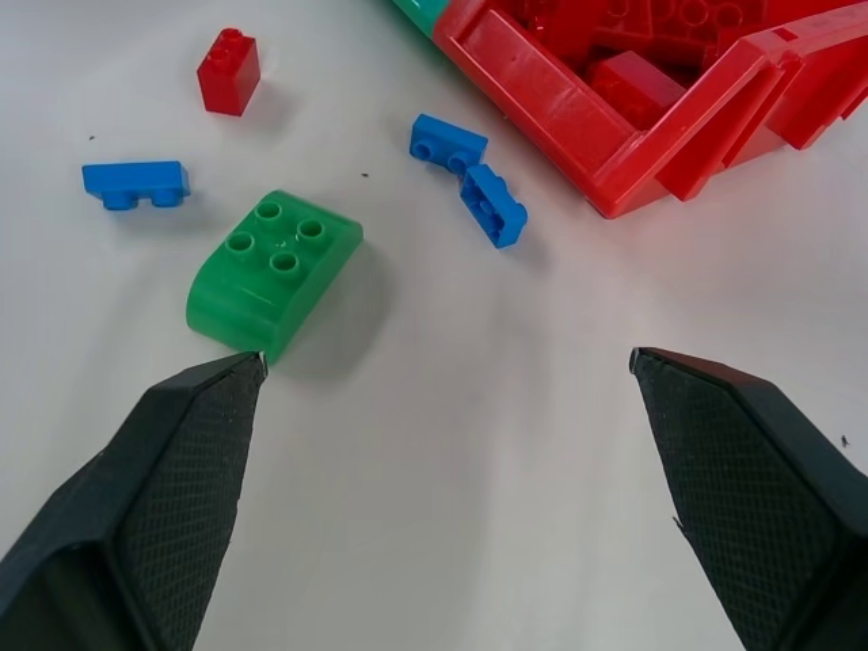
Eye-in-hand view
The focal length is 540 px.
Prompt: Edge to edge, how wide is the red block @ (227, 73)?
Response: About 1.1 inches.

Prompt: how far away is the red block @ (227, 73) from the camera in this shot
Response: About 8.8 inches.

